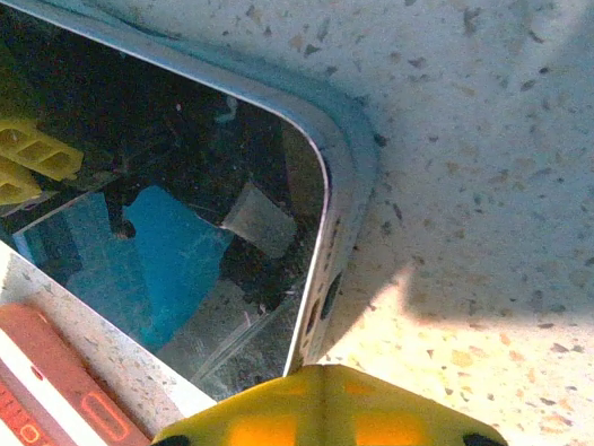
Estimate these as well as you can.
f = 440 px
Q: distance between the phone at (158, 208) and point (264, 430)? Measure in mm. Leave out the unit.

50

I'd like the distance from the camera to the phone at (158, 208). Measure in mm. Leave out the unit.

96

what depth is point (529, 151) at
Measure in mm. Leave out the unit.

66

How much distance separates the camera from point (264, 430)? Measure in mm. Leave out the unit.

72

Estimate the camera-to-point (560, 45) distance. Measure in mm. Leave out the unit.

59

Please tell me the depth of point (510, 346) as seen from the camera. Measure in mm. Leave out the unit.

79

